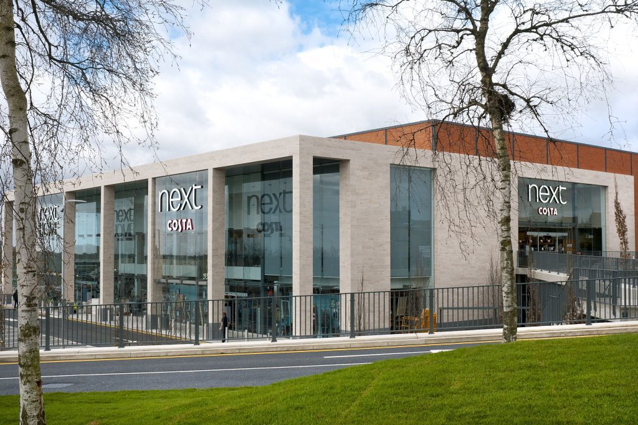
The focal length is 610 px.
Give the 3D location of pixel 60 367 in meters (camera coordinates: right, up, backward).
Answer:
(-6.08, -3.64, -14.26)

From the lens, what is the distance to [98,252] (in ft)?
138

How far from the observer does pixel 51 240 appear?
9.13 m

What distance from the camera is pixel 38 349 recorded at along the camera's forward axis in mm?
6598

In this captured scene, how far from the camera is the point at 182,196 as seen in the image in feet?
108

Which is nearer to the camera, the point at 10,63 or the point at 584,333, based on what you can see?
the point at 10,63

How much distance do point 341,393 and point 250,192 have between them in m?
24.2

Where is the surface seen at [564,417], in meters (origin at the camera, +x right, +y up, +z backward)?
(2.40, -2.00, -5.93)

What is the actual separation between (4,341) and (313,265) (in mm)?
12941

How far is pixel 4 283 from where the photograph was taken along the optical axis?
11227 mm

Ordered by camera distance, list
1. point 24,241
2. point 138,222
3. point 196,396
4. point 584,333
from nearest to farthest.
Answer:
point 24,241 < point 196,396 < point 584,333 < point 138,222

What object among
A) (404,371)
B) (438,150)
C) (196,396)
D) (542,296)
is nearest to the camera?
(404,371)

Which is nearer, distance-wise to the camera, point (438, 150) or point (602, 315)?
point (438, 150)

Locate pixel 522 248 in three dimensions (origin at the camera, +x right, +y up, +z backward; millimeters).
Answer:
(12518, -2205, -37344)

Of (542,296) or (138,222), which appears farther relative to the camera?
(138,222)

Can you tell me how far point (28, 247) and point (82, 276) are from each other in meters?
39.3

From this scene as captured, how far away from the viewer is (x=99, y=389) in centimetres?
1109

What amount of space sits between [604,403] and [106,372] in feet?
33.8

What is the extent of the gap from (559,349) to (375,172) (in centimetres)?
2040

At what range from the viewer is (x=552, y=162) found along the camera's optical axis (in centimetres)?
4241

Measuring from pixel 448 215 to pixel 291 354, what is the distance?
17876mm

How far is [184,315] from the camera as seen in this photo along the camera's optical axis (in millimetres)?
19578

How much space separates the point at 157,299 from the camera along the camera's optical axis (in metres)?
35.1
